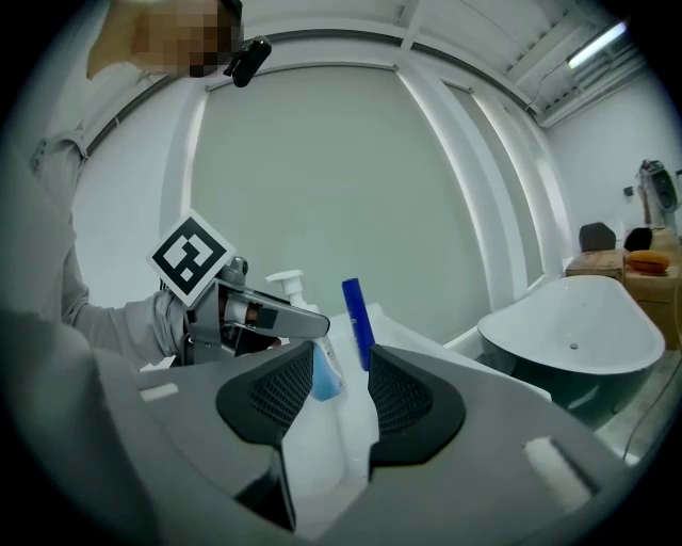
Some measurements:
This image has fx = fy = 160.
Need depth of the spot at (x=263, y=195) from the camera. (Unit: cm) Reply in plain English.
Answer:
The spot at (x=263, y=195) appears at a camera distance of 63.9 cm.
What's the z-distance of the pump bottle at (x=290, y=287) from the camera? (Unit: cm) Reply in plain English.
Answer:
The pump bottle at (x=290, y=287) lies at roughly 18.7 cm from the camera.
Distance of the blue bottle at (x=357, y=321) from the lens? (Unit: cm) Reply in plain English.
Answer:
Along the camera's viewing axis, the blue bottle at (x=357, y=321) is 27.3 cm out.
